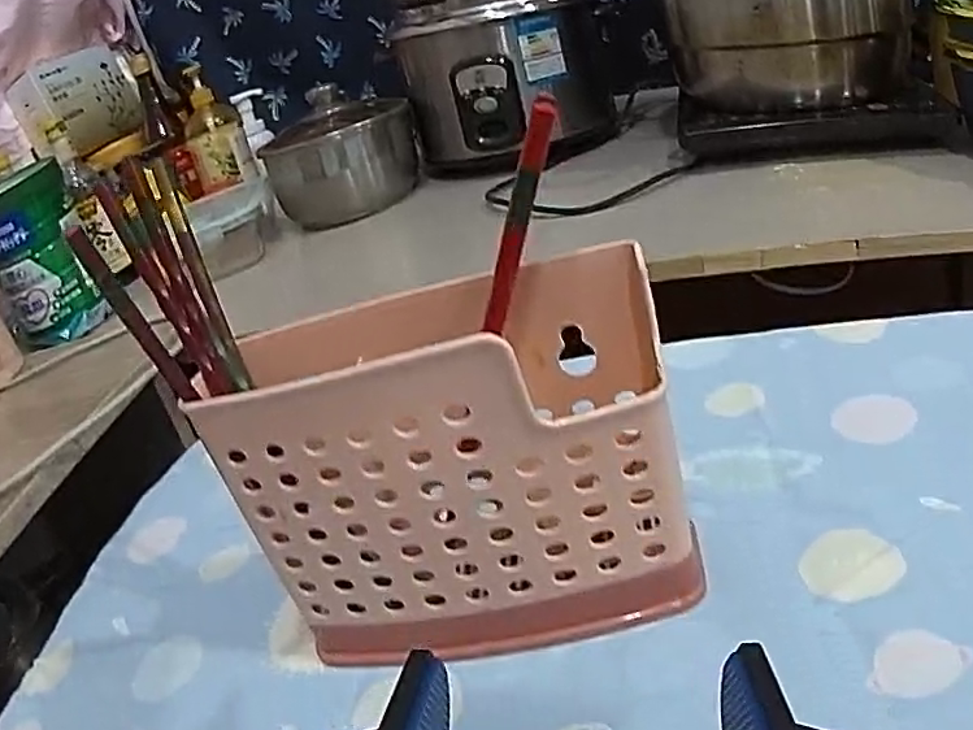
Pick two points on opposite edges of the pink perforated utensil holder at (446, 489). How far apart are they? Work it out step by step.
True size ≈ 15.8 cm
Opposite edges: (403, 294), (488, 653)
Apparent size = √((488 - 403)² + (653 - 294)²) = 369 px
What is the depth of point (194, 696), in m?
0.359
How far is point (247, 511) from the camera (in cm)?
31.4
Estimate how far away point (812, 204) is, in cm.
61.9
